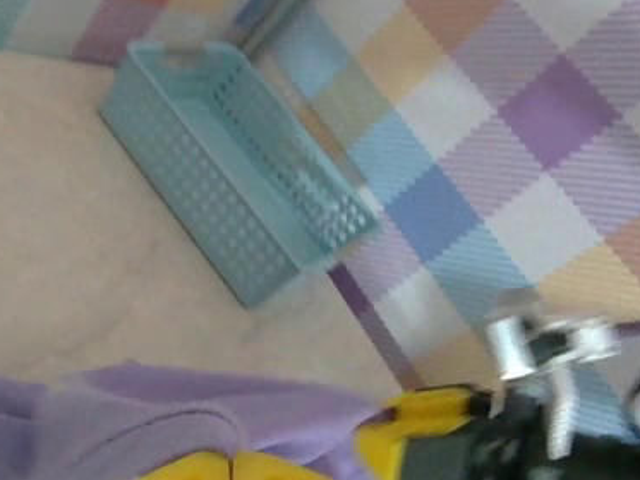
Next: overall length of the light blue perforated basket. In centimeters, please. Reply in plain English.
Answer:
Physically, the light blue perforated basket is about 32.0 cm in length.
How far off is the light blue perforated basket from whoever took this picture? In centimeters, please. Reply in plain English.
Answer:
Along the camera's viewing axis, the light blue perforated basket is 82.5 cm out.
